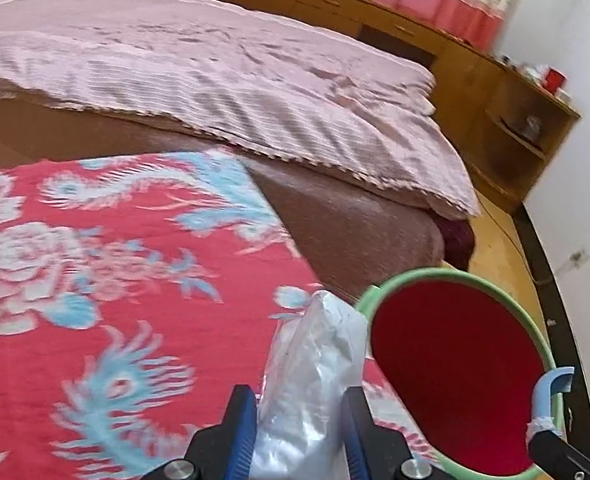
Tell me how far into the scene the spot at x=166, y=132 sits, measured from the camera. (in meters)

0.68 m.

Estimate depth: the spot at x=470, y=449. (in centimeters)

41 cm.

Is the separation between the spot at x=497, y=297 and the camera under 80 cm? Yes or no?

Yes.

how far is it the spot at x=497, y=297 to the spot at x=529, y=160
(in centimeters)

219 cm.

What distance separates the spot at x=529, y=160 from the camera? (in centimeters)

209 cm.

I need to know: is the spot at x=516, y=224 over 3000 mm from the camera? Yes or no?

No.

